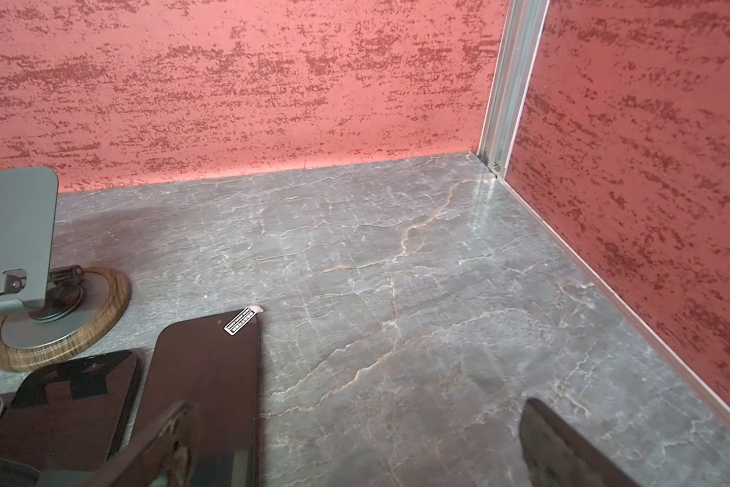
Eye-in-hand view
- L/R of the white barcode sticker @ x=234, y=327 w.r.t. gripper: Left.
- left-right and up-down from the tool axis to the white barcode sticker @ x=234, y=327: Left 0.083 meters and down 0.079 meters.
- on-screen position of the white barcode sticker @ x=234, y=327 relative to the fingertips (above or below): Above.
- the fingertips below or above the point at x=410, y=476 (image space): Above.
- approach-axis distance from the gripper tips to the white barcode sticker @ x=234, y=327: 0.126 meters.
